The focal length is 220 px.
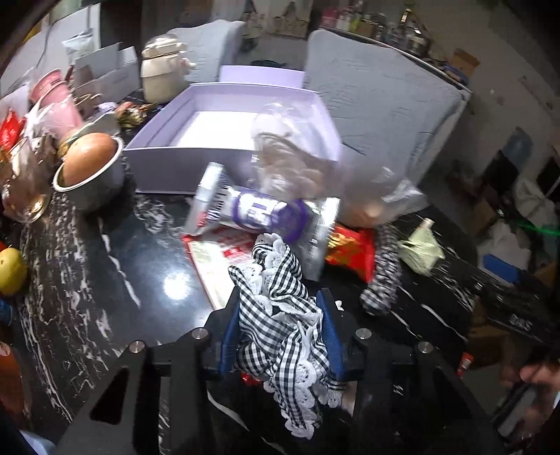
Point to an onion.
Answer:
(87, 172)

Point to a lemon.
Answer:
(12, 276)

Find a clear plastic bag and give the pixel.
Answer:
[315, 175]

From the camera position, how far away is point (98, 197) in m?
0.165

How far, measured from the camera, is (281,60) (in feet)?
5.439

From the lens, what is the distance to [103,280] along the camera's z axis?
0.470 ft

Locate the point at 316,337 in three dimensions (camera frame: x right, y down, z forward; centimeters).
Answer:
(1.8, 4.7, 9.2)

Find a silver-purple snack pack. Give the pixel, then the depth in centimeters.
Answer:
(258, 213), 14.5 centimeters

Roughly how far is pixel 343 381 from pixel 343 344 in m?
0.015

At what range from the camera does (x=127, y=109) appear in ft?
0.863

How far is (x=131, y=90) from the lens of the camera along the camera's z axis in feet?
1.344

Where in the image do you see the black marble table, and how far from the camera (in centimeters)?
(104, 279), 14.4 centimeters

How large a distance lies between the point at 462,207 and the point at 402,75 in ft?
6.462

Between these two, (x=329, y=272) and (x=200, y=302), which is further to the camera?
(x=329, y=272)

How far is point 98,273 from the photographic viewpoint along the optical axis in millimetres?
146

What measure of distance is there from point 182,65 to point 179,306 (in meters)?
0.458

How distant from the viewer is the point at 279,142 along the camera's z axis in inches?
5.66

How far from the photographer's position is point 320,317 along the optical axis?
0.098 meters

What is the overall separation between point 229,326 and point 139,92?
2.242 ft

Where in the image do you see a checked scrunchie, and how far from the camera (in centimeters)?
[383, 276], 15.5 centimeters

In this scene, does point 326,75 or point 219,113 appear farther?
point 326,75

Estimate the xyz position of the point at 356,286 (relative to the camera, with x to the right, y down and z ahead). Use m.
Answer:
(0.068, 0.044, 0.178)

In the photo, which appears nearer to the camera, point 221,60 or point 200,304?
point 200,304
